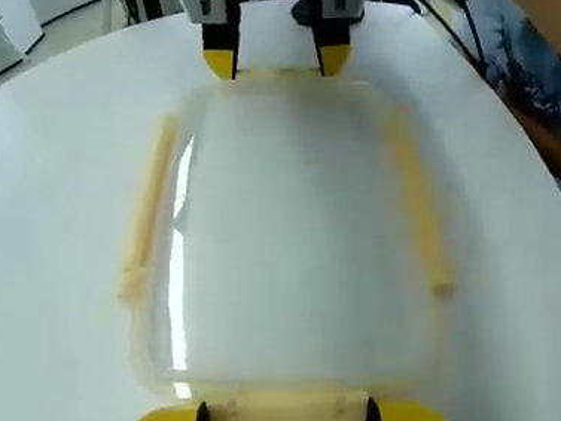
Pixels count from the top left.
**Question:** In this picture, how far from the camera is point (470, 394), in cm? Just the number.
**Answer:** 10.5

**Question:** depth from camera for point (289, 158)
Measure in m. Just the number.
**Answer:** 0.181

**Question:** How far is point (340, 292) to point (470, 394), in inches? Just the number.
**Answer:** 3.2

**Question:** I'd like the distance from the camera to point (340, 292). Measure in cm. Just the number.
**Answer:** 13.6

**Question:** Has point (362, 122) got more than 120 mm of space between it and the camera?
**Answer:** yes

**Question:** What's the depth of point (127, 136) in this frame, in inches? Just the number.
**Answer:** 8.0

